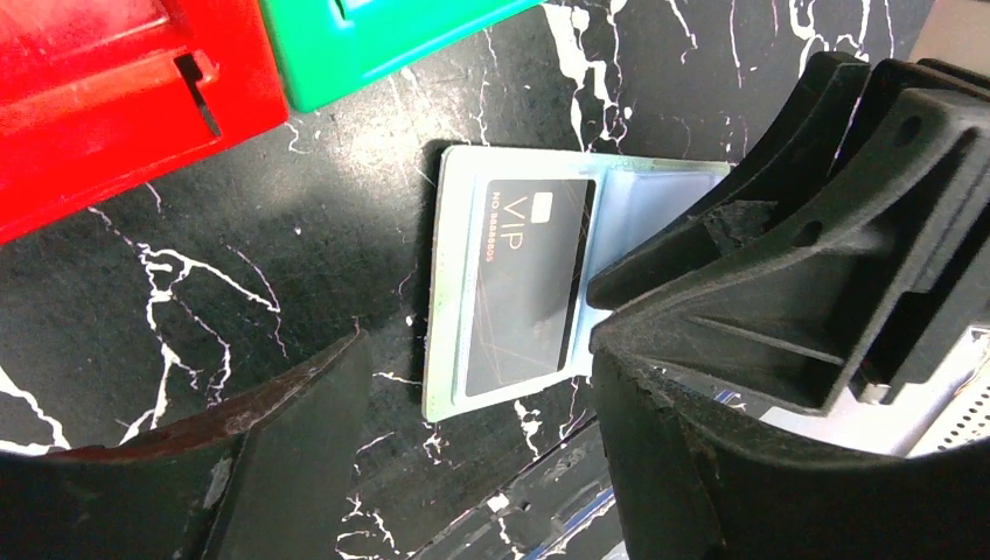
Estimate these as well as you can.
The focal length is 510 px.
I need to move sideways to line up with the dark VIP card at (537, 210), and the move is 21 millimeters to the right.
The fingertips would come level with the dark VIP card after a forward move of 59 millimeters.
